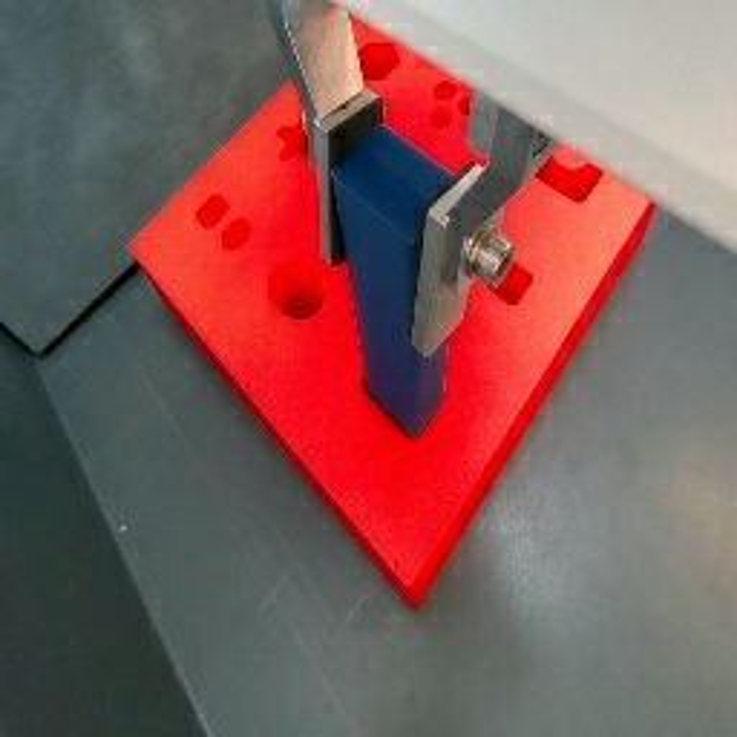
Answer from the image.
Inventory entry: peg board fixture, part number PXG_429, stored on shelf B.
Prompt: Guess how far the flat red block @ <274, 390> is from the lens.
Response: Approx. 22.5 cm

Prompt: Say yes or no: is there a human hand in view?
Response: No, there is no human hand in view.

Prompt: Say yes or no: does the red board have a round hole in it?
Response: Yes, the red board has a round hole in it.

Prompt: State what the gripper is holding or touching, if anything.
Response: The gripper is holding a blue rectangular peg between its metal fingers.

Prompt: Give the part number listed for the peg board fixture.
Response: The part number is PXG_429.

